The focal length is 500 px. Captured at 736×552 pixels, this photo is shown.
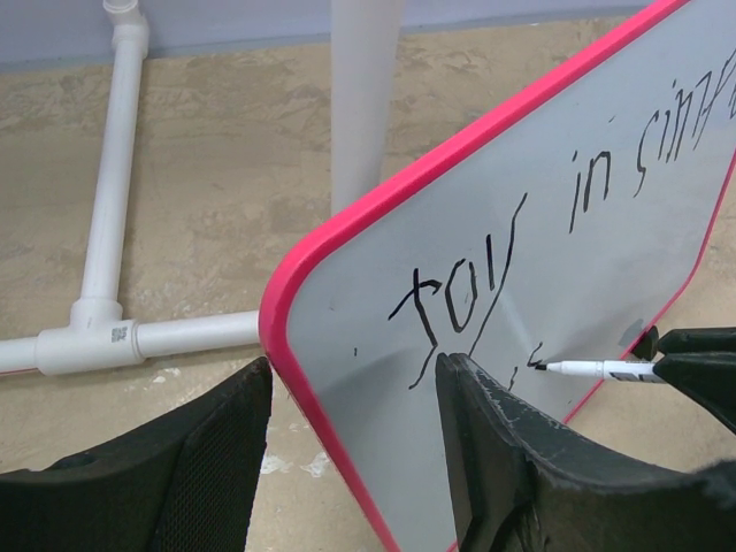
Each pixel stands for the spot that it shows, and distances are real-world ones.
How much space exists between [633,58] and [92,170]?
1.513 feet

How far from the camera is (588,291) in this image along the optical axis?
255 millimetres

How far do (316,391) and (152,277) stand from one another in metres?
0.326

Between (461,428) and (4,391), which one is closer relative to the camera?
(461,428)

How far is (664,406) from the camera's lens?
38.9cm

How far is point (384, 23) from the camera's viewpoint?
17.4 centimetres

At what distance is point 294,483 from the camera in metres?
0.350

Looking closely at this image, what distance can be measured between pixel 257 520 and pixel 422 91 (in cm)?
45.0

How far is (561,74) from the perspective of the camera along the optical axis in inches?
6.15

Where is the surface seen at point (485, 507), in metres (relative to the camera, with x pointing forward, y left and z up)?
(0.099, -0.024, -0.047)

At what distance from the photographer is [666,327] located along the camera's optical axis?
1.396 feet

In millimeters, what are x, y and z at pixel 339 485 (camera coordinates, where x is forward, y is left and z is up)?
(350, 20, -149)

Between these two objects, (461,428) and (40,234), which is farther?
(40,234)

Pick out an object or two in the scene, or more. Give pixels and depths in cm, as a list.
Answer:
- whiteboard (607, 276): 26.4 cm

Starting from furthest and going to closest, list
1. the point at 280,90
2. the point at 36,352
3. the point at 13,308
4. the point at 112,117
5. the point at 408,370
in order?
1. the point at 280,90
2. the point at 112,117
3. the point at 13,308
4. the point at 36,352
5. the point at 408,370

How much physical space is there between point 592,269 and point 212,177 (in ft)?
1.179

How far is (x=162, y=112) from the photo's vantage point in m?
0.512

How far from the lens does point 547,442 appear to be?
8.5 cm
